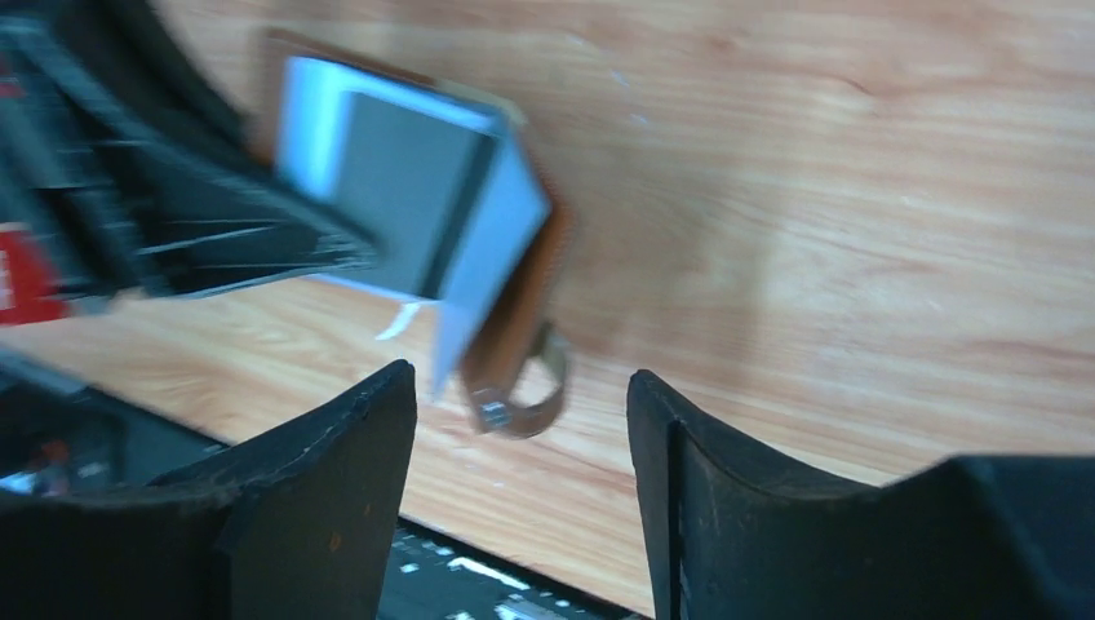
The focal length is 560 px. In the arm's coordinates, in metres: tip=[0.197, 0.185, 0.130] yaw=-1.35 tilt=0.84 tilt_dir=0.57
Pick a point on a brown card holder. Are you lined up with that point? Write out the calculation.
Brown card holder: at (518, 336)
Where the gripper would land, going straight down: (620, 322)
Error right in the image ≈ -0.019 m
Error up in the image ≈ 0.003 m
Image right, in the arm's axes = (cos(yaw), sin(yaw)) = (cos(-1.35), sin(-1.35)) = (0.219, -0.976)
Image up, in the arm's axes = (-sin(yaw), cos(yaw)) = (0.976, 0.219)
Move = error right × image right + error up × image up = -0.019 × (0.219, -0.976) + 0.003 × (0.976, 0.219) = (-0.001, 0.019) m
New position = tip + move = (0.197, 0.185) + (-0.001, 0.019) = (0.196, 0.204) m
Distance to move = √((-0.001)² + 0.019²) = 0.019 m
Lined up (within 0.02 m)? 0.019 < 0.02, so yes
